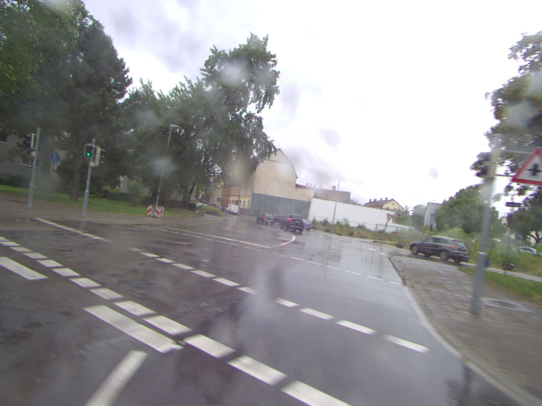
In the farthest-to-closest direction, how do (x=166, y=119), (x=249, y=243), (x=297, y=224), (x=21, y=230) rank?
(x=166, y=119), (x=297, y=224), (x=249, y=243), (x=21, y=230)

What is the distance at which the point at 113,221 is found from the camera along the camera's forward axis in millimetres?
16191

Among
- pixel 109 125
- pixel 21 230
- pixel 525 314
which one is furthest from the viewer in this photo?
pixel 109 125

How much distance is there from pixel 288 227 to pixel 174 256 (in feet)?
82.2

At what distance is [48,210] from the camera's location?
52.7 feet

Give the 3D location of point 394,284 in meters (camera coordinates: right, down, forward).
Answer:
(3.50, 2.21, 9.22)

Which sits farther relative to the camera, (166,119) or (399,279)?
(166,119)

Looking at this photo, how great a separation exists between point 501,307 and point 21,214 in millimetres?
16418

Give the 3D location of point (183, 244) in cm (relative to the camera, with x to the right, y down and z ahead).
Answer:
(-281, 130, 1093)

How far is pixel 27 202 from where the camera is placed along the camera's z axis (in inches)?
723

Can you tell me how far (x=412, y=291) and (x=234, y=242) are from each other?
7453 millimetres

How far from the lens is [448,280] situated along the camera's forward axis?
10.6 m

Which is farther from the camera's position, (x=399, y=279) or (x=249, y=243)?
(x=249, y=243)

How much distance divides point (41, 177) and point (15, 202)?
35.4 meters

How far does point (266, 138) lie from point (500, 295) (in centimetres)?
3238

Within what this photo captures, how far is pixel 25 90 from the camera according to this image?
59.8ft

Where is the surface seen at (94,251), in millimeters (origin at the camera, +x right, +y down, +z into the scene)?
(-3978, 1069, 7805)

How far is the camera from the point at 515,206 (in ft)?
48.5

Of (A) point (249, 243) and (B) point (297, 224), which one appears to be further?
(B) point (297, 224)

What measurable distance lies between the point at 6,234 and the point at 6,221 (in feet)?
10.9

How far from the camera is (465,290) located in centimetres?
892

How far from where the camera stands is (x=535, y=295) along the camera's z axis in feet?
28.0

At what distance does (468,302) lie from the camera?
24.1ft
